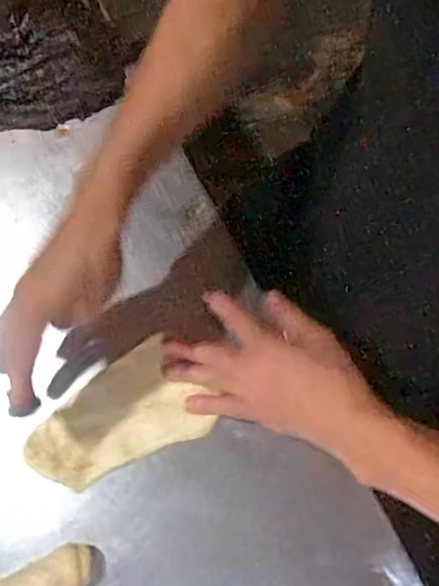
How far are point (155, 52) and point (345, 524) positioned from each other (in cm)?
38.4

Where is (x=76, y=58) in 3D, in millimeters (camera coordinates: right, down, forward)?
(-149, -244, 555)

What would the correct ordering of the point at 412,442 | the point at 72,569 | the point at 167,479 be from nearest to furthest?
1. the point at 412,442
2. the point at 72,569
3. the point at 167,479

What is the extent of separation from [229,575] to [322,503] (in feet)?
0.296

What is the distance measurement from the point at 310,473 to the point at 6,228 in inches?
13.65

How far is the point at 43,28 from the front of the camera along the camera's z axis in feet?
1.815

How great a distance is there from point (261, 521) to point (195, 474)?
0.202 ft

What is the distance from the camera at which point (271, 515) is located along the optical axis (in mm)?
489

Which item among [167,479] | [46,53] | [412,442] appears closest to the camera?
[412,442]

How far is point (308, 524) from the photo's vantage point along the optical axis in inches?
19.20

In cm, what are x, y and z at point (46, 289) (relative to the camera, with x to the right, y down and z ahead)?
(-11.8, -0.4, 38.0)

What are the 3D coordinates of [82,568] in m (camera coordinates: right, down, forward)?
(-0.103, 0.197, 0.444)

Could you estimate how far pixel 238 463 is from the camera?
491 mm

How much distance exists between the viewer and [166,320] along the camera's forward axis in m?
0.503

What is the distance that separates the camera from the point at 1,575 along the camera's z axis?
1.500 feet

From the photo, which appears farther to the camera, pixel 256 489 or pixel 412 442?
pixel 256 489

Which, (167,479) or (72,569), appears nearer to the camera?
(72,569)

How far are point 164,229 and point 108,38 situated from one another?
0.727 ft

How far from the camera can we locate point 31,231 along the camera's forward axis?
53.9 centimetres

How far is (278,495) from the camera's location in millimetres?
490

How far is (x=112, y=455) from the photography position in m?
0.479

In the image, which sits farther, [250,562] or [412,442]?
[250,562]

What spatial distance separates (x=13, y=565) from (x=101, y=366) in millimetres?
160
